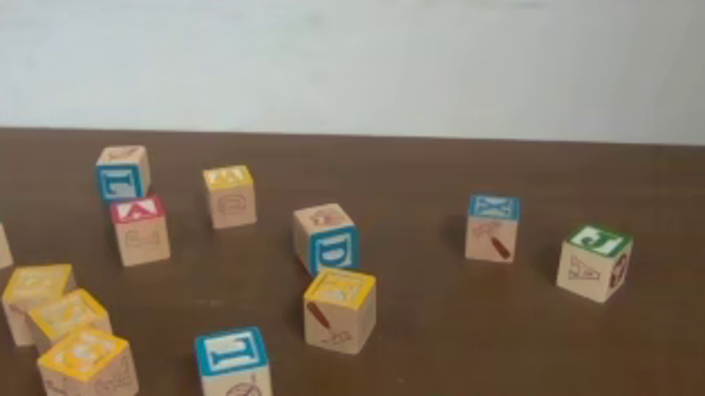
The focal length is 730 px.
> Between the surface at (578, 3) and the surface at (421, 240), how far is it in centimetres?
about 25 centimetres
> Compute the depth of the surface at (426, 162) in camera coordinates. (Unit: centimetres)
about 60 centimetres
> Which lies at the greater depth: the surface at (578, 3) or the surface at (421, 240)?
the surface at (578, 3)
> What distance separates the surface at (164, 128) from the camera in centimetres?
about 66 centimetres
